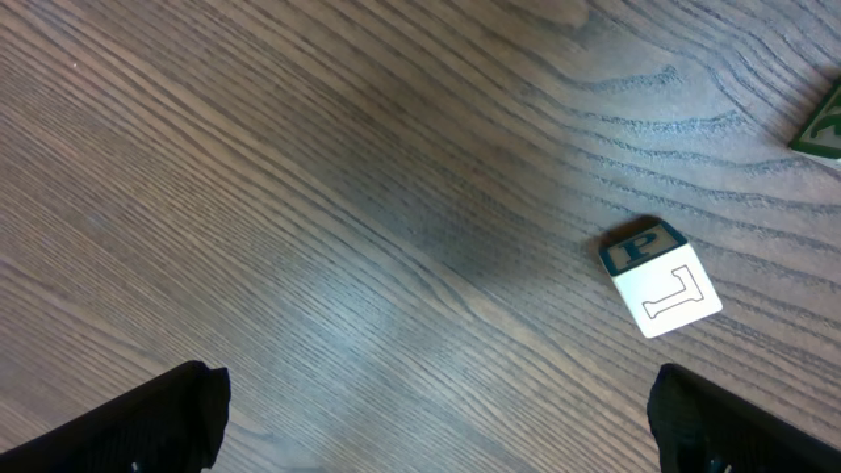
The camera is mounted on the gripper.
**Question:** If a robot mixed up left and right and fetched what it thought was the left one of the cream-white cube located at column 661, row 280 and the teal-green cube located at column 816, row 143 in this image, which would it bring, the teal-green cube located at column 816, row 143 or the cream-white cube located at column 661, row 280?
**Answer:** the teal-green cube

**Question:** Which way, right or left, would the teal-green cube located at column 816, row 143 travel in the picture if someone kicked it straight away from the cream-white cube located at column 661, row 280?
**Answer:** right

**Question:** If each object's y is its pixel distance from the top edge of the image, which is nearer zero, the cream-white cube located at column 661, row 280 or the teal-green cube located at column 816, row 143?
**Answer:** the teal-green cube

